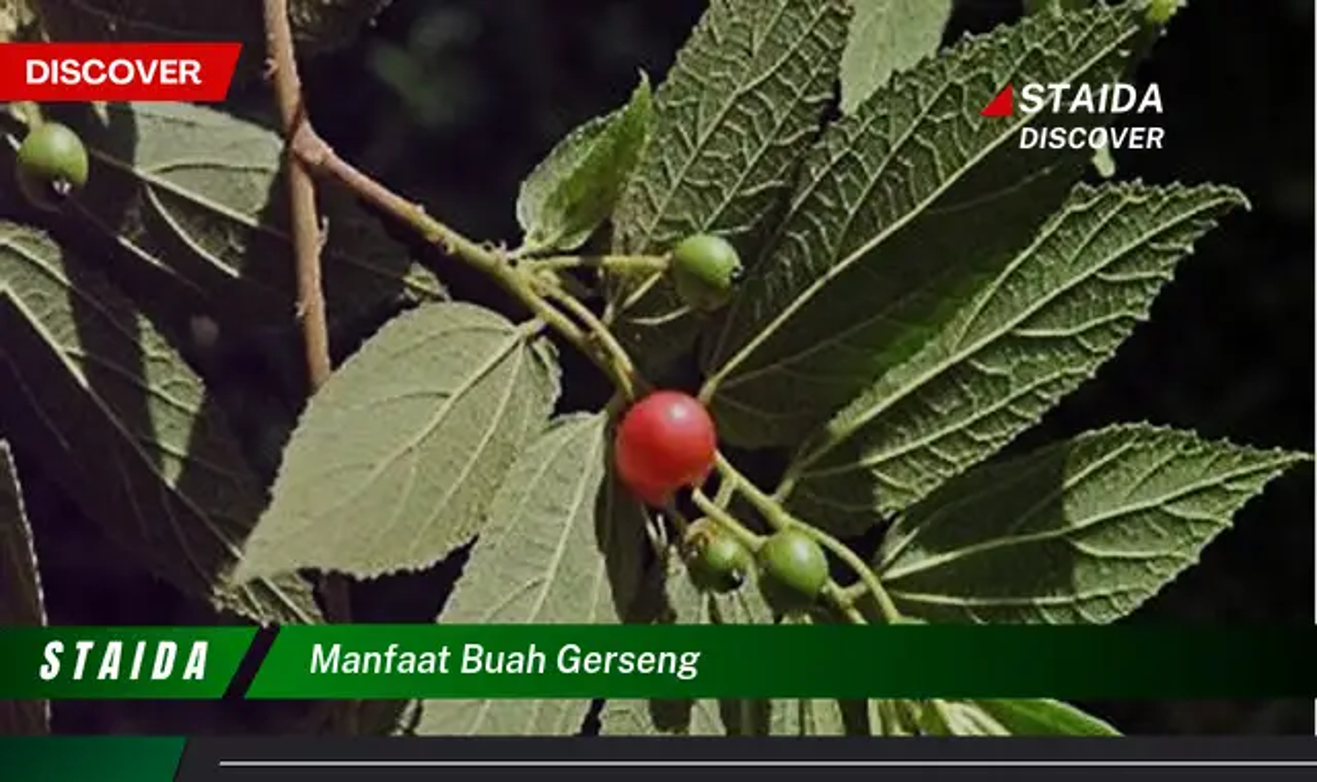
**How wide does the plant branch at pixel (449, 243) measure, in cm?**
0.3 centimeters

**how wide would u say the red berry at pixel (665, 445) is
(Unit: cm)**
1.1 centimeters

**How long is it, the green leaf at pixel (1007, 352)?
A) 6.1 centimeters
B) 10.6 centimeters**
A

